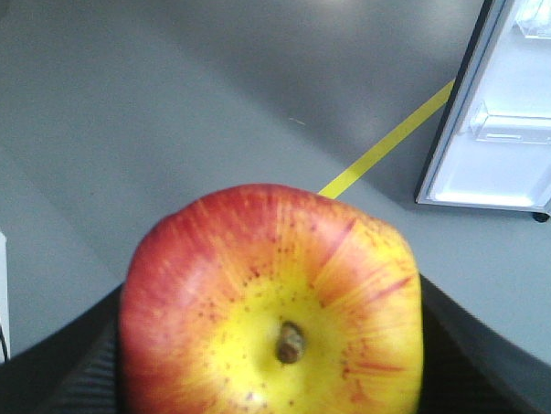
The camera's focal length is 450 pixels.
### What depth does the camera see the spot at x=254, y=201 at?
10.4 cm.

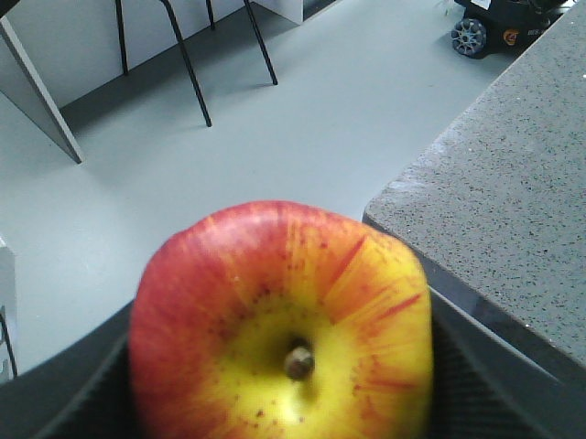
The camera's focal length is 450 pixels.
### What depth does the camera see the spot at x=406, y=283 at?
8.9 cm.

